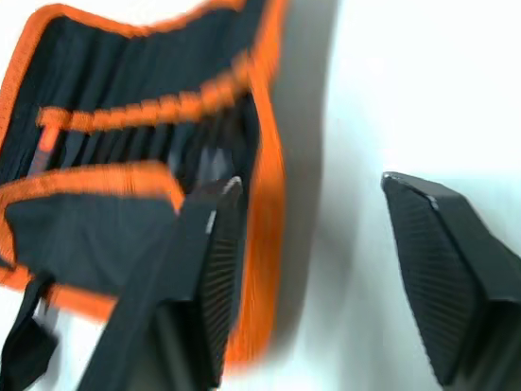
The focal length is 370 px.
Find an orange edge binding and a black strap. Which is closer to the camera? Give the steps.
Orange edge binding: at (249, 341), depth ≈ 9.6 cm
Black strap: at (29, 346), depth ≈ 17.2 cm
Compare the depths: 9.6 < 17.2
Closer: orange edge binding
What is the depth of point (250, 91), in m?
0.124
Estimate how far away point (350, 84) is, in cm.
13.3
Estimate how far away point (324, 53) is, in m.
0.145
